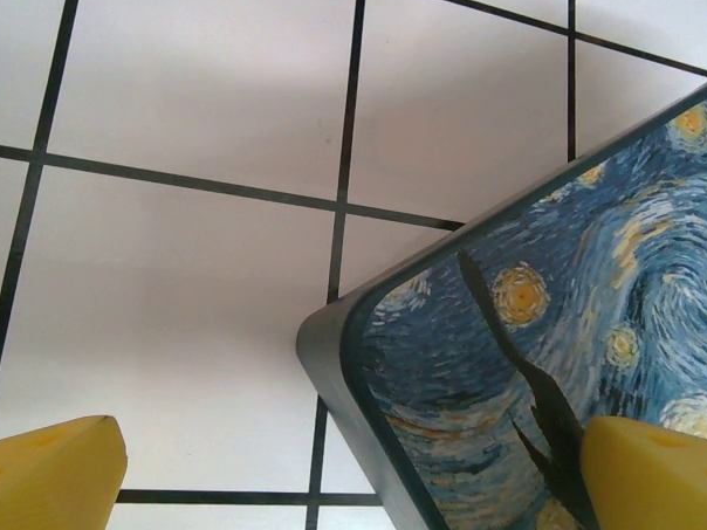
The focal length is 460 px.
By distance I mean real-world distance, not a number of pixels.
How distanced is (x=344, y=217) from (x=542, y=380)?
0.312ft

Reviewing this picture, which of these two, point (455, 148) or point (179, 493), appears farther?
point (455, 148)

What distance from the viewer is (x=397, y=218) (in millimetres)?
174

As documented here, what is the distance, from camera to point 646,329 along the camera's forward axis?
0.340ft

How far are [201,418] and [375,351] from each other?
8.6 centimetres

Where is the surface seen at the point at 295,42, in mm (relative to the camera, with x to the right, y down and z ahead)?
(-22, -84, 174)

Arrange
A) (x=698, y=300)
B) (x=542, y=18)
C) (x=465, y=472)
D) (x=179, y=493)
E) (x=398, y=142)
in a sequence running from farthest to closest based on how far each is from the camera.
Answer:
(x=542, y=18)
(x=398, y=142)
(x=179, y=493)
(x=698, y=300)
(x=465, y=472)

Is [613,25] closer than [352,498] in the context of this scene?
No

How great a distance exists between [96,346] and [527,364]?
0.123 metres

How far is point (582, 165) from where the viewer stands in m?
0.104

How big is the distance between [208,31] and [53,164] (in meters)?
0.071

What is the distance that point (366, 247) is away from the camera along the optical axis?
0.554 feet

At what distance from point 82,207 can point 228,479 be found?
98 mm

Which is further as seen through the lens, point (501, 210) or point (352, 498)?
point (352, 498)

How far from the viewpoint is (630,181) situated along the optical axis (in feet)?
0.352

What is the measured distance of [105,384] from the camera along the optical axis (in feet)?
0.456

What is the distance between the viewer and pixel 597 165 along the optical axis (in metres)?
0.106

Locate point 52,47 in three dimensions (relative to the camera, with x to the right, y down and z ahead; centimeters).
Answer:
(-9.9, -7.2, 15.0)

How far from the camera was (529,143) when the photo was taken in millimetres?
196

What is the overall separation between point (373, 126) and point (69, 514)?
15.0 centimetres

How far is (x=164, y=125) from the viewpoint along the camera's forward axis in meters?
0.156

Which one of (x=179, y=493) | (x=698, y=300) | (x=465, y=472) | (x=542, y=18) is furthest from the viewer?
(x=542, y=18)

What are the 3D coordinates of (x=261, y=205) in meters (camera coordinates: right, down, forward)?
(-0.032, -0.021, 0.161)
